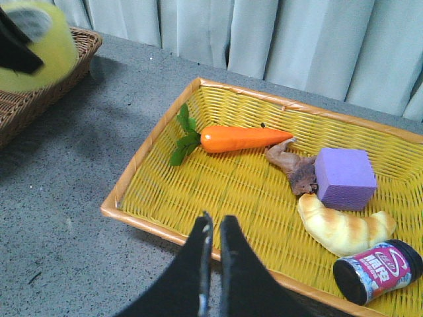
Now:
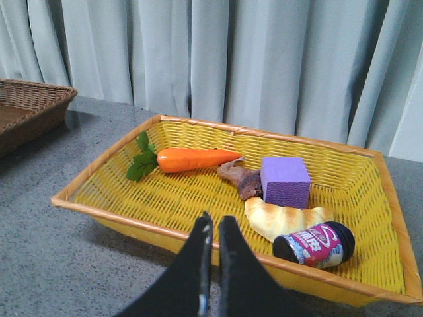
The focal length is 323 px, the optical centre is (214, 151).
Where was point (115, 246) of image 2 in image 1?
[166, 246]
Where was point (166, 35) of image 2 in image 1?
out of view
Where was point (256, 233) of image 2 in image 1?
[310, 237]
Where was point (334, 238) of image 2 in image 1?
[404, 267]
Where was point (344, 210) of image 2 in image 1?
[402, 208]
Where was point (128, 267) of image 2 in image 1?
hidden
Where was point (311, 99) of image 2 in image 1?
[373, 59]
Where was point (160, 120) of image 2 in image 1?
[200, 85]
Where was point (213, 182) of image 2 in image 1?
[259, 165]
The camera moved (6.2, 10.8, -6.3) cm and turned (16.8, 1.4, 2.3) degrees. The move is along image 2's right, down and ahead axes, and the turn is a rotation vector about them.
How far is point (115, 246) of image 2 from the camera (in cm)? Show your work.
Match in image 1: (166, 246)
Lens distortion: small
Without the rotation = (166, 246) rotated by (-16.8, -1.4, -2.3) degrees = (157, 365)
Disparity in y = 365 - 246 = 119 px
Pixels from centre = 365 - 151 = 214 px
Depth = (focal length * move down - pixels from centre * move ahead) / disparity = (323 * 10.8 - 214 * (-6.3)) / 119 = (3488.4 - (-1348.2)) / 119 = 4836.6 / 119 = 40.6 cm
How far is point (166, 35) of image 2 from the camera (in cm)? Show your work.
Match in image 1: out of view, so can't triangulate
Estimated depth: about 66.2 cm
